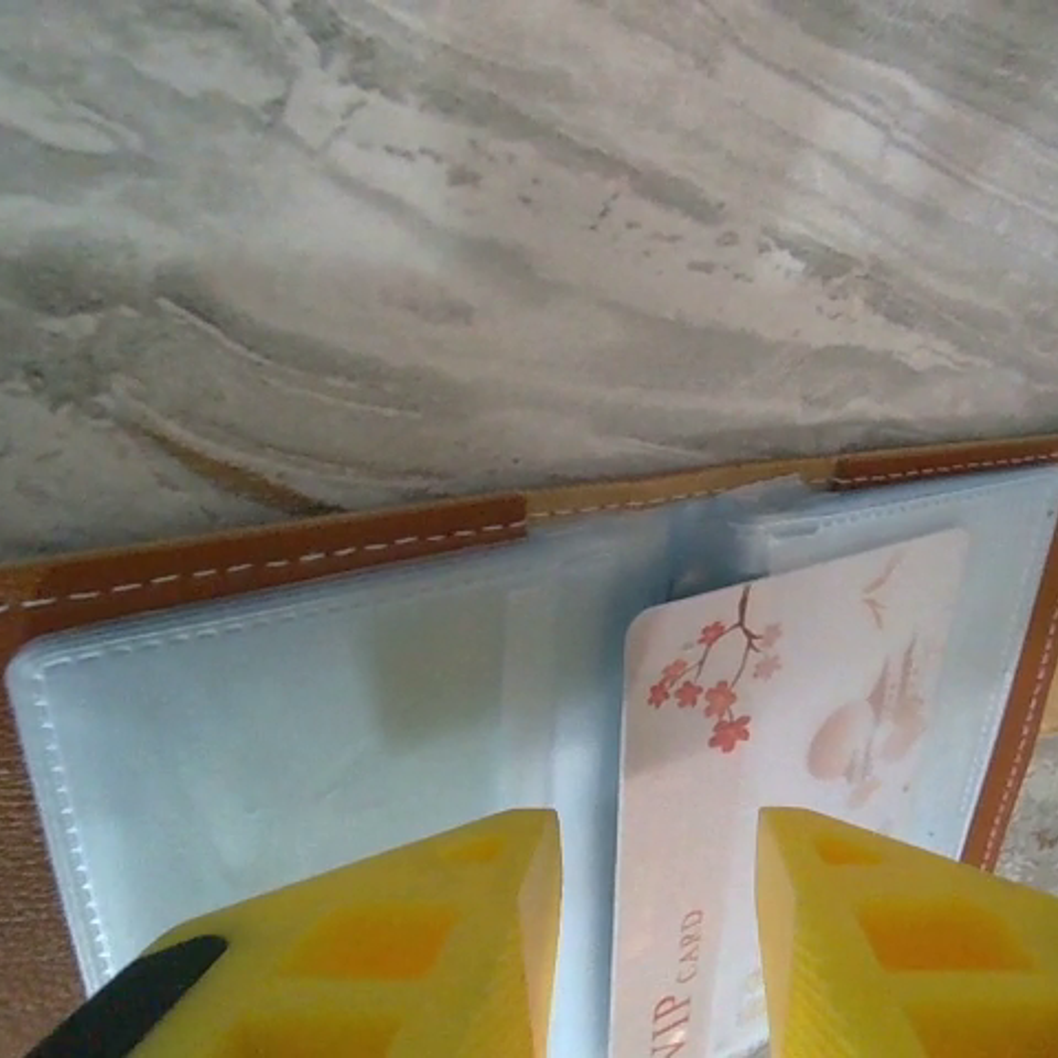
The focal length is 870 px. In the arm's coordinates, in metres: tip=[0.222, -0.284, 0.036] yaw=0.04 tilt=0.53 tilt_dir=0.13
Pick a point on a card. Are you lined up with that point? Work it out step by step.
Card: at (812, 706)
Spot straight below the gripper: (618, 806)
Gap right in the picture ≈ 0.029 m
Gap up in the picture ≈ 0.003 m
Picture right, in the arm's axes = (cos(yaw), sin(yaw)) = (cos(0.04), sin(0.04)) = (0.999, 0.040)
Picture up, in the arm's axes = (-sin(yaw), cos(yaw)) = (-0.040, 0.999)
Move = gap right × picture right + gap up × picture up = 0.029 × (0.999, 0.040) + 0.003 × (-0.040, 0.999) = (0.029, 0.004) m
New position = tip + move = (0.222, -0.284) + (0.029, 0.004) = (0.251, -0.280) m
Length of the move = √(0.029² + 0.004²) = 0.029 m
Lined up (within 0.02 m)? 0.029 ≥ 0.02, so no
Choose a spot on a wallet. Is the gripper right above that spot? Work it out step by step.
Wallet: at (261, 563)
Spot straight below the gripper: (618, 806)
Gap right in the picture ≈ -0.032 m
Gap up in the picture ≈ 0.034 m
Picture right, in the arm's axes = (cos(yaw), sin(yaw)) = (cos(0.04), sin(0.04)) = (0.999, 0.040)
Picture up, in the arm's axes = (-sin(yaw), cos(yaw)) = (-0.040, 0.999)
Move = gap right × picture right + gap up × picture up = -0.032 × (0.999, 0.040) + 0.034 × (-0.040, 0.999) = (-0.033, 0.033) m
New position = tip + move = (0.222, -0.284) + (-0.033, 0.033) = (0.189, -0.251) m
Length of the move = √((-0.033)² + 0.033²) = 0.047 m
Lined up (within 0.02 m)? 0.047 ≥ 0.02, so no
